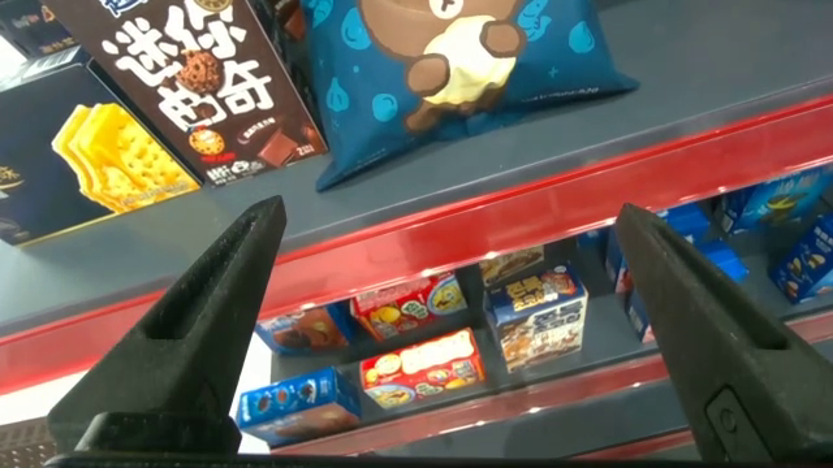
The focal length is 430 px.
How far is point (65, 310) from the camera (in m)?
0.271
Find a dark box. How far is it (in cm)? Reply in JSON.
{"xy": [195, 78], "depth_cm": 23.5}
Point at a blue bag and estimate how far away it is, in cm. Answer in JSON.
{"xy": [454, 52], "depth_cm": 21.4}
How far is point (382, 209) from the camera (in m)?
0.250
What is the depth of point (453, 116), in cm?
24.5
